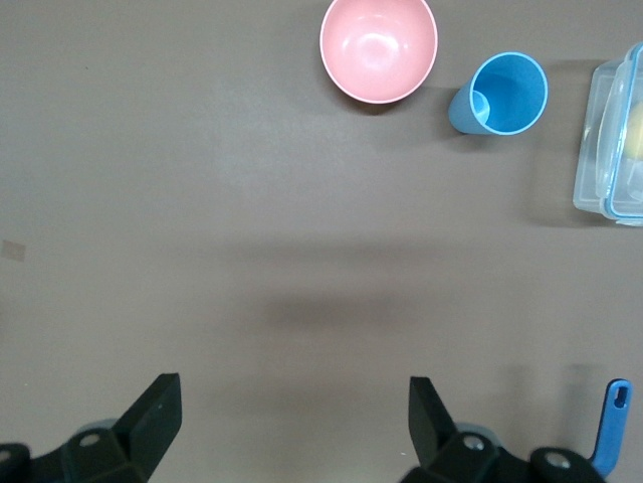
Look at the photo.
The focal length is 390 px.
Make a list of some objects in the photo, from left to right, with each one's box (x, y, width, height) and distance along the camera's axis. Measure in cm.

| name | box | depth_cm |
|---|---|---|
| pink bowl | [320, 0, 117, 104] | 48.3 |
| blue plastic cup | [449, 52, 100, 84] | 46.2 |
| clear plastic container | [574, 42, 69, 184] | 46.2 |

